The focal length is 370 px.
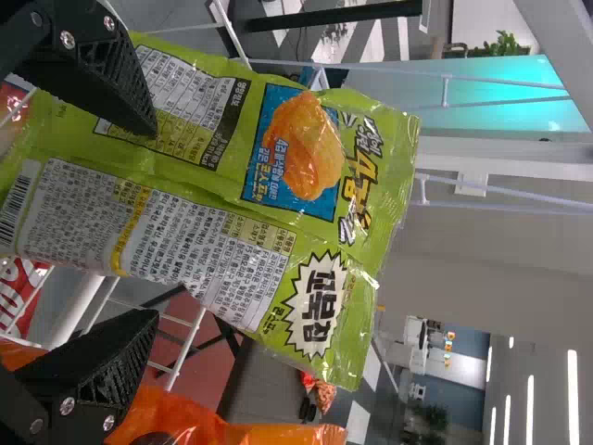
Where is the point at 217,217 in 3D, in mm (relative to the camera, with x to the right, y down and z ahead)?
(-40, -1, 174)

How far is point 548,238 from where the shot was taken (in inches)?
49.88

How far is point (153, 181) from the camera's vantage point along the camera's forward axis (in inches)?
6.94

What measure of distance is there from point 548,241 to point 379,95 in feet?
3.480

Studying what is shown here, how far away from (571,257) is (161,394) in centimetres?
144.1

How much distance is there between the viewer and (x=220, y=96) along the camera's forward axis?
7.57 inches

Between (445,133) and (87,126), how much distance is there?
1.768 meters

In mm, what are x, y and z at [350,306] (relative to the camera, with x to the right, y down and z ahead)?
(27, 47, 198)

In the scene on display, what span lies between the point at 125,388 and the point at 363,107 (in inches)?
7.24

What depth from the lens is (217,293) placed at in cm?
16.9

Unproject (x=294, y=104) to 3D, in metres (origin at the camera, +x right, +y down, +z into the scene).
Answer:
(-0.003, -0.061, 0.192)

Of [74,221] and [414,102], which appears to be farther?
[414,102]

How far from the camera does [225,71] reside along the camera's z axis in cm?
19.9

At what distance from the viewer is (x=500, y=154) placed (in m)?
0.208

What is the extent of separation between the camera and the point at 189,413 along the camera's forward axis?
150 mm

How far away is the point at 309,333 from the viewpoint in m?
0.186

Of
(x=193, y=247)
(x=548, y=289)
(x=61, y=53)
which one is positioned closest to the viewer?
(x=61, y=53)

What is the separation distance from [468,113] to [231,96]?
69.01 inches

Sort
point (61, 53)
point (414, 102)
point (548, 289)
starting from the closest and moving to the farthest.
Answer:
point (61, 53), point (548, 289), point (414, 102)

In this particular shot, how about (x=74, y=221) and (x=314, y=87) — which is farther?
(x=314, y=87)

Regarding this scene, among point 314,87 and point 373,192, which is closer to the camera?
point 373,192

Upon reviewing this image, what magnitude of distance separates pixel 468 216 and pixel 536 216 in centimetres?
22.5

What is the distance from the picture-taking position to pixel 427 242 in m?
1.434
